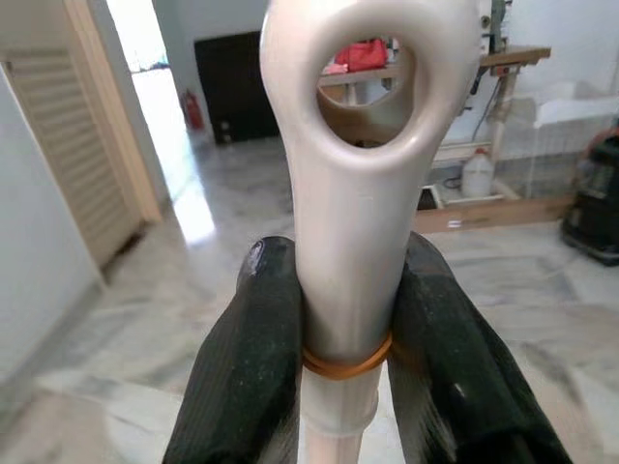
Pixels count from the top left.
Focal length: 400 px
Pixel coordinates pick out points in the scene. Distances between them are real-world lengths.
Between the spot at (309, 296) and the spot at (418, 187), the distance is 0.029 m.
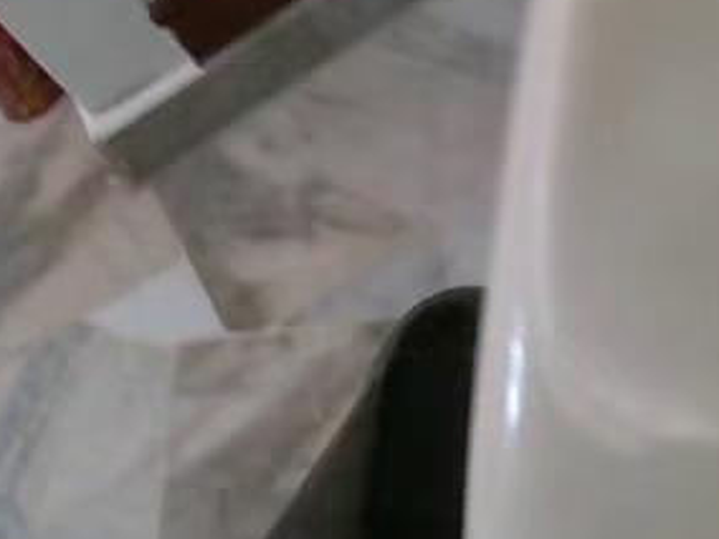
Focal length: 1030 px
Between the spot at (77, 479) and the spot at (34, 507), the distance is 0.051 m.
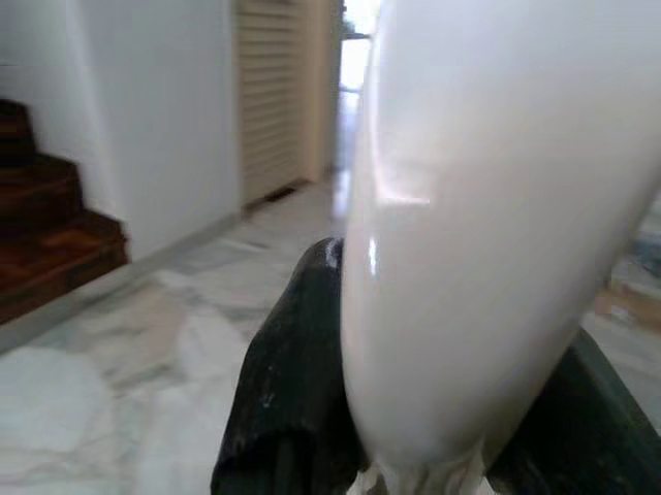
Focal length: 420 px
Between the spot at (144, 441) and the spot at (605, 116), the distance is 1.084 m.
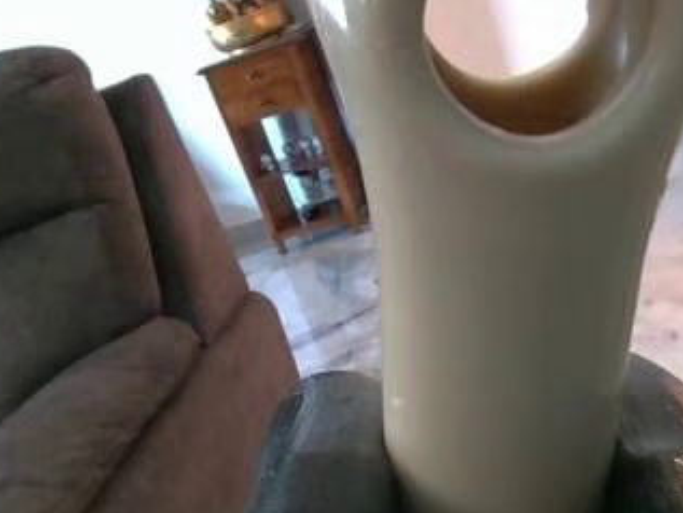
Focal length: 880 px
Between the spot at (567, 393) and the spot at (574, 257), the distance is 0.011 m.
